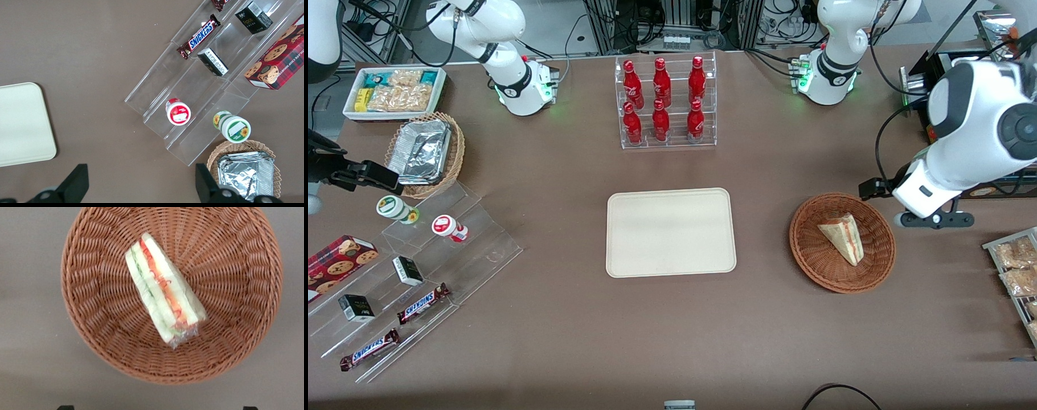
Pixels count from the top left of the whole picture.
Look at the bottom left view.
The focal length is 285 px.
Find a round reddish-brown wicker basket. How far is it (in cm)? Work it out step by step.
Location: (239, 227)
Opposite edges: (84, 340), (258, 209)
Size in the image = √((258 - 84)² + (340 - 209)²) = 218 px
True size ≈ 29.0 cm
Distance = focal length × true size / size in the image = 285 × 29.0 / 218 = 37.9 cm
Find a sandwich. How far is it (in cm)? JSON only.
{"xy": [164, 290], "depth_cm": 33.3}
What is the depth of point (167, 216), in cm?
38.6
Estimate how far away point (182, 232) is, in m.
0.389
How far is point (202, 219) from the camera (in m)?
0.386
